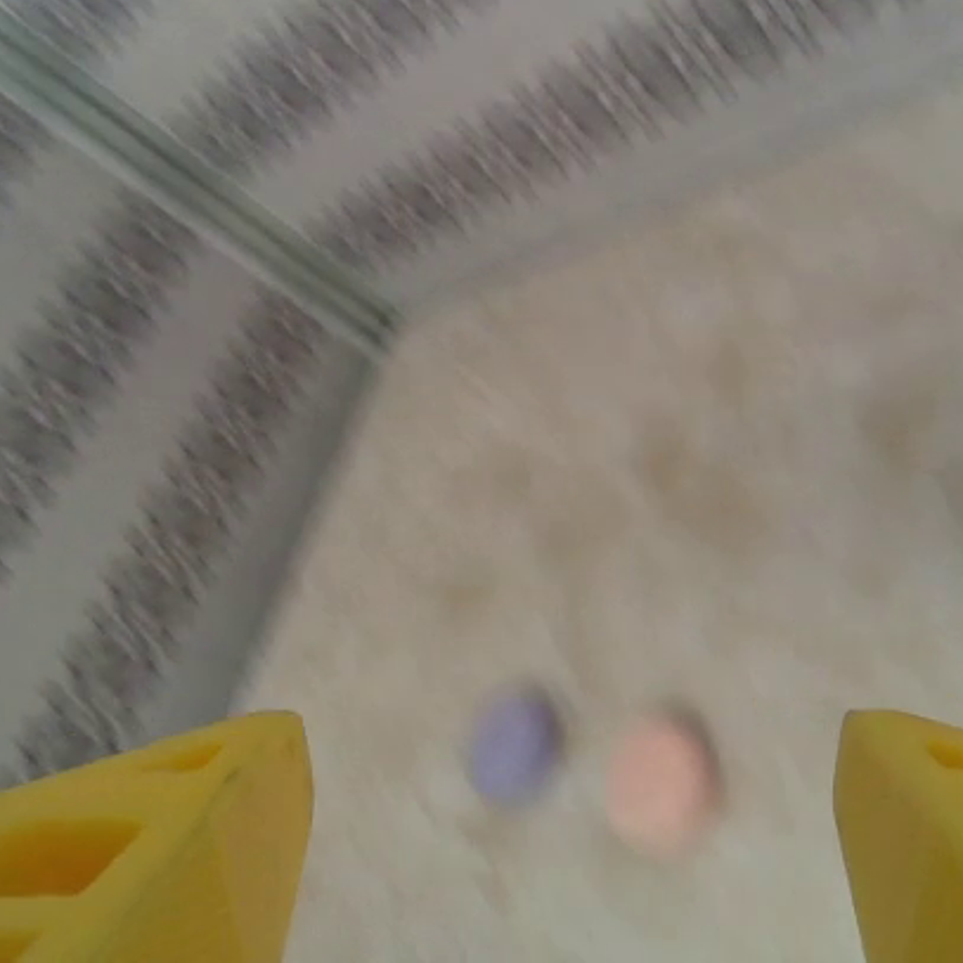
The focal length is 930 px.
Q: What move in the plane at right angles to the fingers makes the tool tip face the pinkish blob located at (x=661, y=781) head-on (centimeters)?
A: 3.8 cm to the right; 22.8 cm down
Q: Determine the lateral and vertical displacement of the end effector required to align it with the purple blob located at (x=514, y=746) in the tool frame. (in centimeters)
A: 2.4 cm to the left; 25.1 cm down
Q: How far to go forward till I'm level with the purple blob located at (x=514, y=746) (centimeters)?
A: 24.5 cm
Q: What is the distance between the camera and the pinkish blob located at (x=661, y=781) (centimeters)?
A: 37.5 cm
